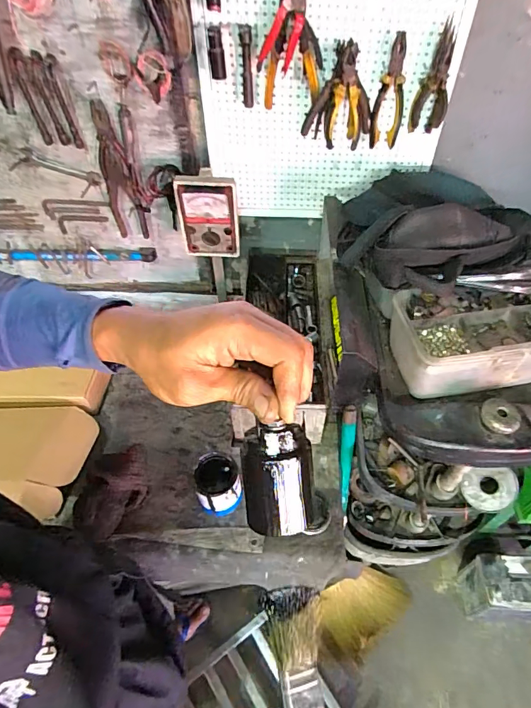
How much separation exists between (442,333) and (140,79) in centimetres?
74.1

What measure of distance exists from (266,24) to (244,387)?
0.776m

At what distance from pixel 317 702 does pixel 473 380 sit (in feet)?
1.748

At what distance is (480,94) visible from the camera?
0.827m

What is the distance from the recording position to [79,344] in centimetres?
32.2

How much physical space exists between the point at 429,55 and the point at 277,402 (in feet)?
2.692

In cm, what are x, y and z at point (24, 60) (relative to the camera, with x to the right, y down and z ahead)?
(-44.2, -54.8, 81.4)

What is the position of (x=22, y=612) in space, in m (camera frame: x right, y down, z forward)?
(-0.136, 0.146, 0.254)

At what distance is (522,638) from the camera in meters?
1.159

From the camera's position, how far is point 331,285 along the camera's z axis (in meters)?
1.026

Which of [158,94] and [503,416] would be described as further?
[158,94]

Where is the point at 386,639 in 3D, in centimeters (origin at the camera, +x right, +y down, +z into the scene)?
(34.9, 80.8, 117.5)

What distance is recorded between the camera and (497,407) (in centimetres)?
59.5

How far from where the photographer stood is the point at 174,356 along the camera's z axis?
274 mm

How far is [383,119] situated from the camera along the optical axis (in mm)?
863

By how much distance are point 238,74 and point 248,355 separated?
781mm

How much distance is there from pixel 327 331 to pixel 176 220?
1.566 ft

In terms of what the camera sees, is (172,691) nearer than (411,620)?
Yes

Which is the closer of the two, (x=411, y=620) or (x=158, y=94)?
(x=158, y=94)

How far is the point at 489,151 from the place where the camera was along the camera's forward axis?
939 mm

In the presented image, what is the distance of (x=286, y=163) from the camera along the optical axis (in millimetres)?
951

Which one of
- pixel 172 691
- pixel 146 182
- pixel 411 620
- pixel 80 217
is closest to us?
pixel 172 691

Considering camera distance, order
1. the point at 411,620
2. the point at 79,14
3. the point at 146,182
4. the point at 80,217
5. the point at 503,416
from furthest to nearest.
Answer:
1. the point at 411,620
2. the point at 80,217
3. the point at 146,182
4. the point at 79,14
5. the point at 503,416
